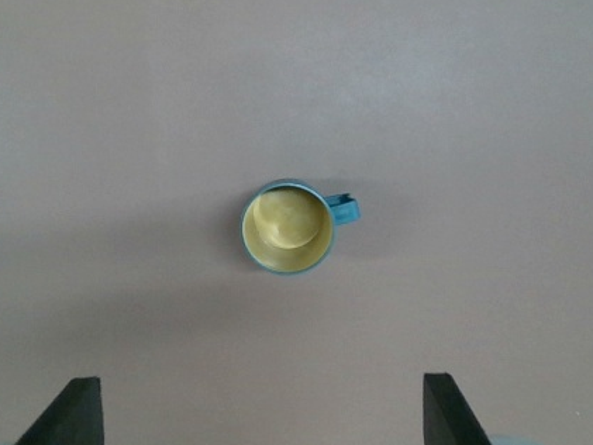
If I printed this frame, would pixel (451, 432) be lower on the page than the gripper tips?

Yes.

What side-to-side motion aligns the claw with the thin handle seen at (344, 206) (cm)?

Just about 5.9 centimeters to the right.

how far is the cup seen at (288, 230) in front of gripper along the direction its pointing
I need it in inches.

Still 15.4 inches.

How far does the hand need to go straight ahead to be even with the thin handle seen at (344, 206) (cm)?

37.5 centimeters from the fingertips.

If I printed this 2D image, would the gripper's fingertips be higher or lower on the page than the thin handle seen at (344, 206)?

In the 2D image, the gripper's fingertips appear lower than the thin handle seen at (344, 206).

